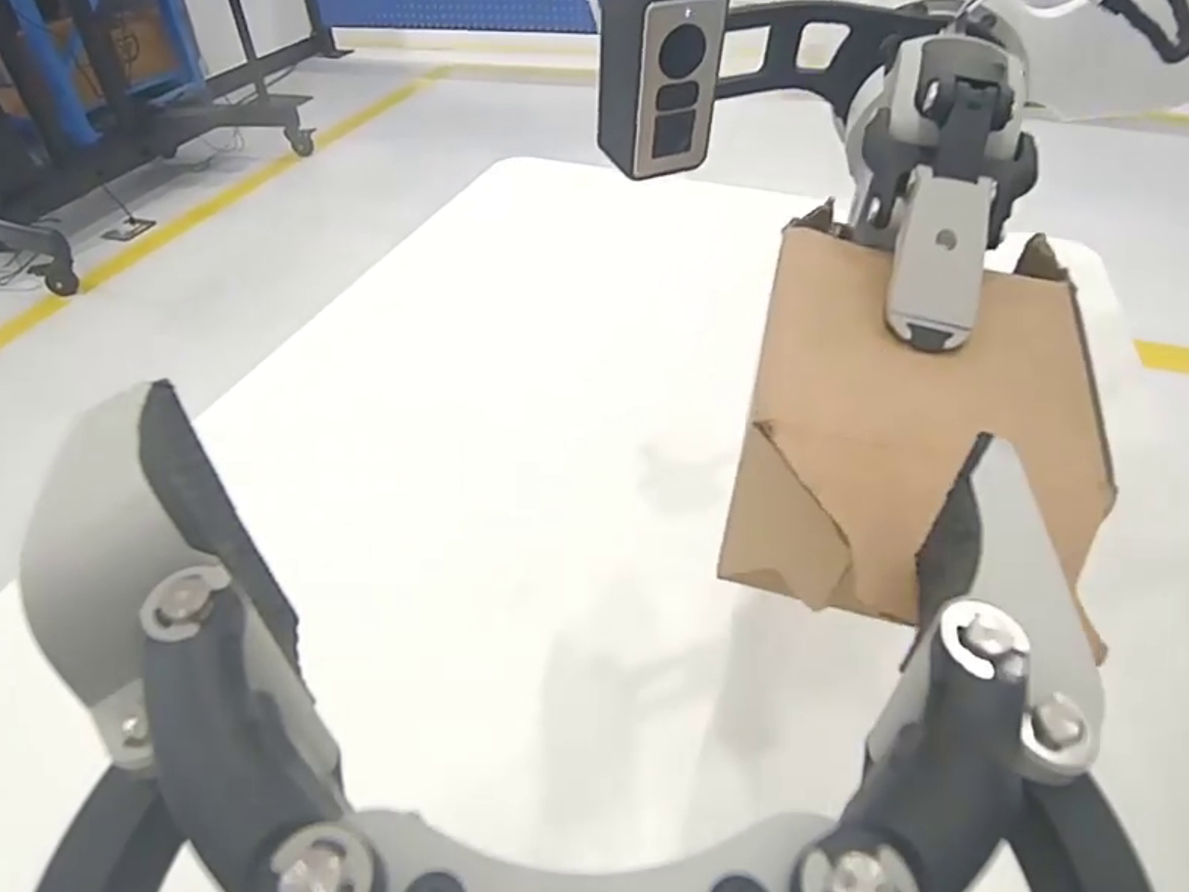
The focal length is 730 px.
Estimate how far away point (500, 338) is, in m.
0.53
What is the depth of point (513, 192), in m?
0.73
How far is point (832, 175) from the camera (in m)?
2.16
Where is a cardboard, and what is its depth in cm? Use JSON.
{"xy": [860, 430], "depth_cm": 16.8}
